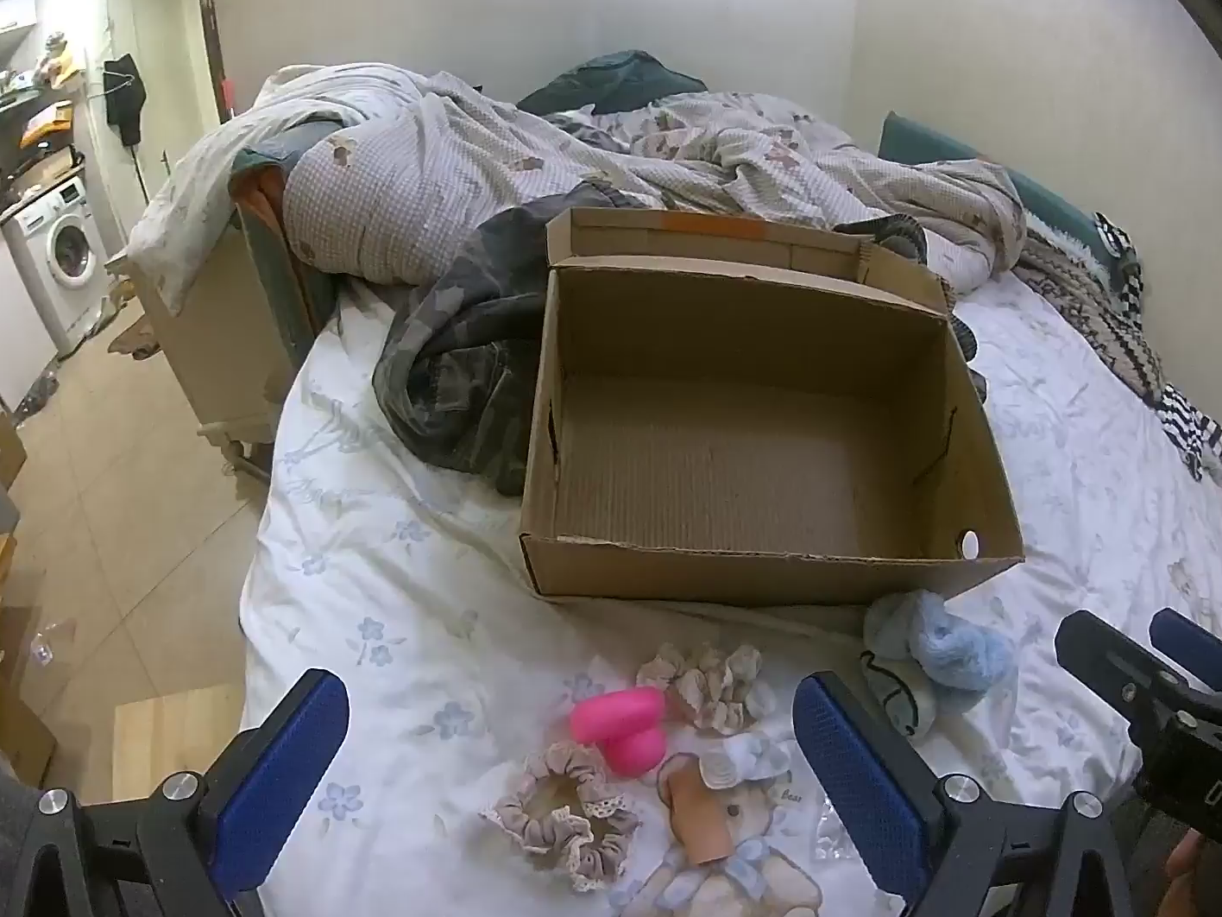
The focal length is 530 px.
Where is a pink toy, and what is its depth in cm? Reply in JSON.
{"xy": [602, 718], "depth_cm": 23.7}
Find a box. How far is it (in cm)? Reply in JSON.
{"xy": [760, 422], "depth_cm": 37.4}
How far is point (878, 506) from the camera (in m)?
0.341
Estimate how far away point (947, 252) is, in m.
0.617
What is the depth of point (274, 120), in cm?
50.1
